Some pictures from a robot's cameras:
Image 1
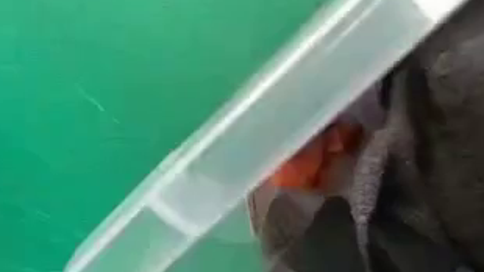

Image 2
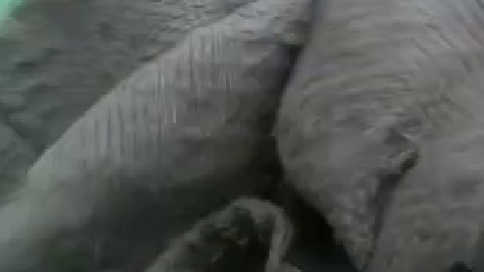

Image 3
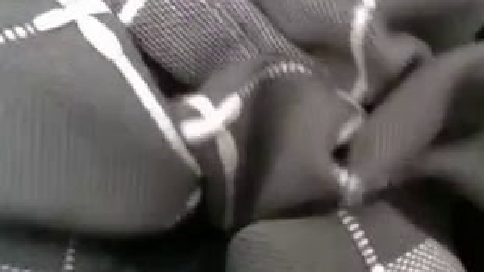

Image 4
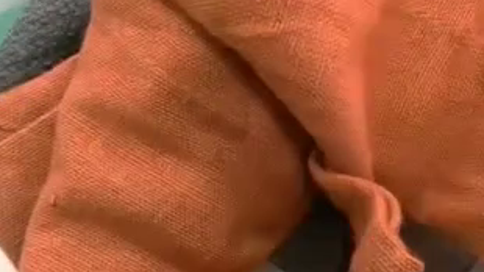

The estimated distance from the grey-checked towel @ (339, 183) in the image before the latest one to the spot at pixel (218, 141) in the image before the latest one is 2.0 cm.
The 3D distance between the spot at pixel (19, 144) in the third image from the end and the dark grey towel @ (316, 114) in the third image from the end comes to 8.4 cm.
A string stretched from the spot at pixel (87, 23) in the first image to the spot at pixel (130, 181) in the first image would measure 7.5 cm.
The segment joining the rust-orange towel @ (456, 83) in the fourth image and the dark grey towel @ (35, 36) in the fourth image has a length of 10.1 cm.
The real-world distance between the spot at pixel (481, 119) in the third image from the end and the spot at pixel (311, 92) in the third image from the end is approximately 3.2 cm.
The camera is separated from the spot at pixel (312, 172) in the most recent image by 9.1 cm.
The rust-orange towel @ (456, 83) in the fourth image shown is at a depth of 9.4 cm.
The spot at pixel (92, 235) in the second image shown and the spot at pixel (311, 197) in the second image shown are 5.1 cm apart.
